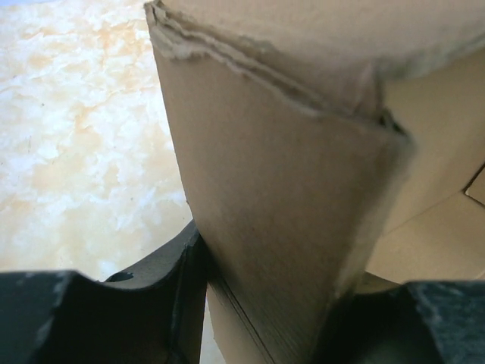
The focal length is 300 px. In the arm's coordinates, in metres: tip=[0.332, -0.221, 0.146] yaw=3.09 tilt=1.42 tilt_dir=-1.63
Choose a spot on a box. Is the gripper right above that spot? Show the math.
Box: pixel (293, 153)
Spot straight below the gripper: (248, 220)
Error right in the image ~ 0.003 m
Error up in the image ~ -0.028 m (measured parallel to the ground, though from here the point appears above the landing spot)
Image right, in the arm's axes = (cos(yaw), sin(yaw)) = (cos(3.09), sin(3.09)) = (-0.999, 0.052)
Image up, in the arm's axes = (-sin(yaw), cos(yaw)) = (-0.052, -0.999)
Move = error right * image right + error up * image up = 0.003 * (-0.999, 0.052) + (-0.028) * (-0.052, -0.999) = (-0.002, 0.028) m
Goal = tip + move = (0.332, -0.221) + (-0.002, 0.028) = (0.330, -0.193) m
Distance to move = sqrt((-0.002)**2 + 0.028**2) = 0.028 m
Lined up (within 0.02 m)? 0.028 >= 0.02, so no
